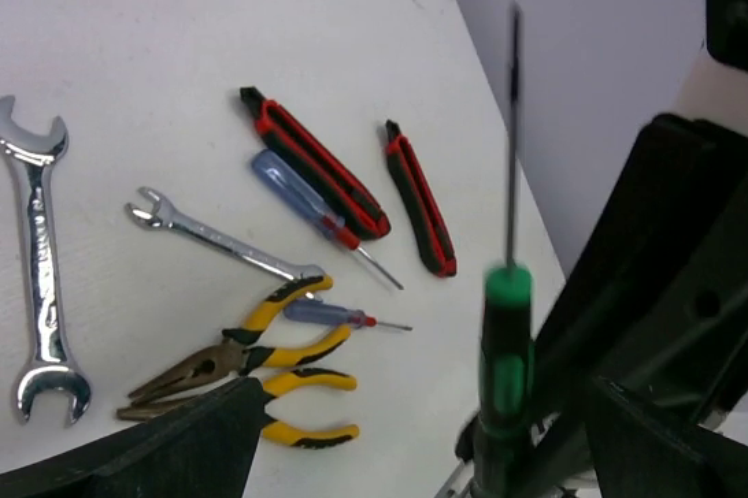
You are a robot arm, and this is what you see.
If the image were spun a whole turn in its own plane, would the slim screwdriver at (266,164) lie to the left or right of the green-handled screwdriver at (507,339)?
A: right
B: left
B
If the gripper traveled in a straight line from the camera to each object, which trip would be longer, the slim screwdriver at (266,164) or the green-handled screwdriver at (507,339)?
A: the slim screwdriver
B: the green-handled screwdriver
A
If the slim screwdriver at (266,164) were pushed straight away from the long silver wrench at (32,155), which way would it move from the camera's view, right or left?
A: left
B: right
B
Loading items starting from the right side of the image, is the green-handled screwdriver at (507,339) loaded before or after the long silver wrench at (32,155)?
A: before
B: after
A
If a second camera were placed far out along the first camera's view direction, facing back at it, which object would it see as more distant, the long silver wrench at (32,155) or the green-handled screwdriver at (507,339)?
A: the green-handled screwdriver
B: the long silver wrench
A
